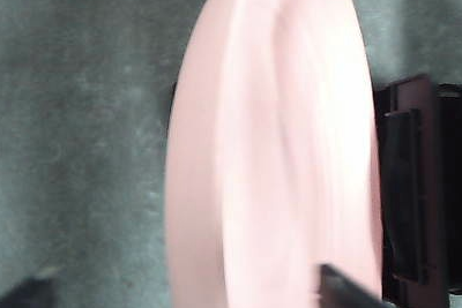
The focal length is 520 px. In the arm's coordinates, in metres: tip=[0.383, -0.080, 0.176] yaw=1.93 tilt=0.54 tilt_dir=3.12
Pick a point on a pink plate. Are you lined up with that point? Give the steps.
Pink plate: pixel (272, 181)
Going straight down, the gripper lands at: (190, 282)
Error right in the image ≈ 0.056 m
Error up in the image ≈ 0.032 m
Image right, in the arm's axes = (cos(yaw), sin(yaw)) = (cos(1.93), sin(1.93)) = (-0.352, 0.936)
Image up, in the arm's axes = (-sin(yaw), cos(yaw)) = (-0.936, -0.352)
Move = error right * image right + error up * image up = 0.056 * (-0.352, 0.936) + 0.032 * (-0.936, -0.352) = (-0.050, 0.041) m
Goal = tip + move = (0.383, -0.080) + (-0.050, 0.041) = (0.333, -0.039) m
Length of the move = sqrt((-0.050)^2 + 0.041^2) = 0.065 m
Lined up (within 0.02 m)? 0.065 >= 0.02, so no
